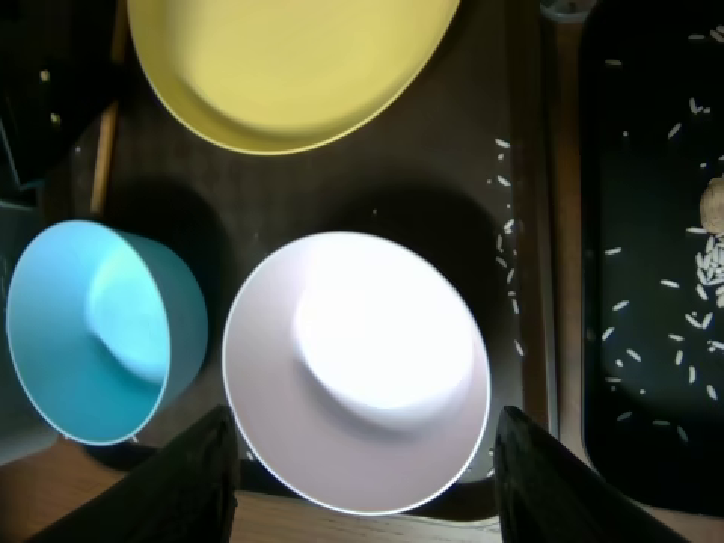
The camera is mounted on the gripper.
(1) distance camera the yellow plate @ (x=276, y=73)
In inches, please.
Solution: The yellow plate @ (x=276, y=73) sits about 10.0 in away.
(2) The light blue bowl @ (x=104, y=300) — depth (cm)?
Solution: It's 30.5 cm away.
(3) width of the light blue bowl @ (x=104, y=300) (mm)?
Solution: Looks like 116 mm.
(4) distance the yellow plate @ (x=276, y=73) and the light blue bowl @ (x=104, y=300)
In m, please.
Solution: I'd say 0.176 m.
